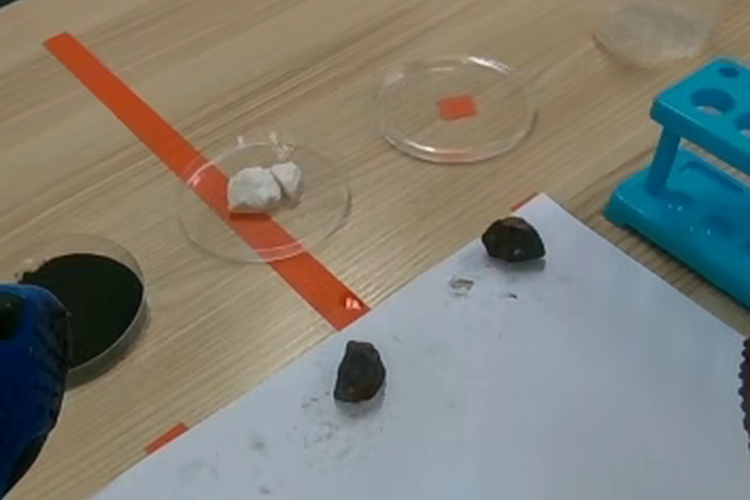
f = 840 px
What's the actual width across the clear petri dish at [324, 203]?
9 cm
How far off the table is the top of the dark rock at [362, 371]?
2 cm
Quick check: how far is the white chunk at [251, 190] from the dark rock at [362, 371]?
13 cm
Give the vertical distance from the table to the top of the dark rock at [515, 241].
2 cm
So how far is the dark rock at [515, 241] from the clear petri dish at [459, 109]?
12 cm
